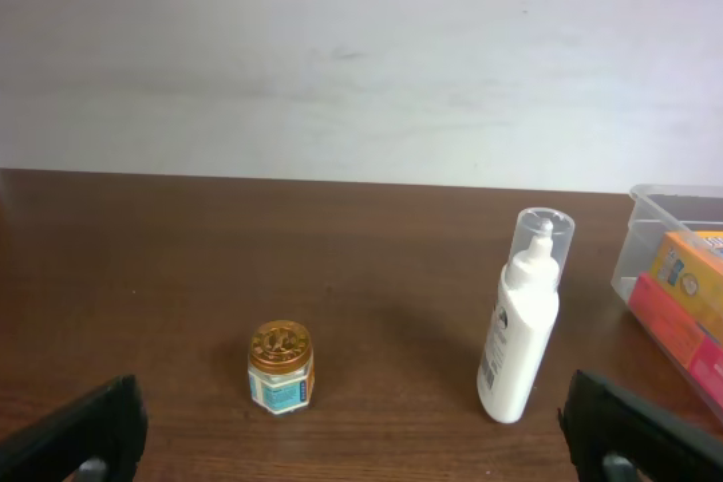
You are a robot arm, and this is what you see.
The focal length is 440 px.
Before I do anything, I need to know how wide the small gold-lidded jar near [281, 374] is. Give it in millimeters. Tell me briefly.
The small gold-lidded jar near [281, 374] measures 40 millimeters across.
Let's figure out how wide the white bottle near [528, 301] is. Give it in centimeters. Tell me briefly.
To fit around the white bottle near [528, 301], the fingers should spread 3 centimeters.
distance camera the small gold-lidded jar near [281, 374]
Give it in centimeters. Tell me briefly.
The range from the camera to the small gold-lidded jar near [281, 374] is 27 centimeters.
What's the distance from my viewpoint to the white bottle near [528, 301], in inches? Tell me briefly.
The z-distance from the camera to the white bottle near [528, 301] is 9 inches.
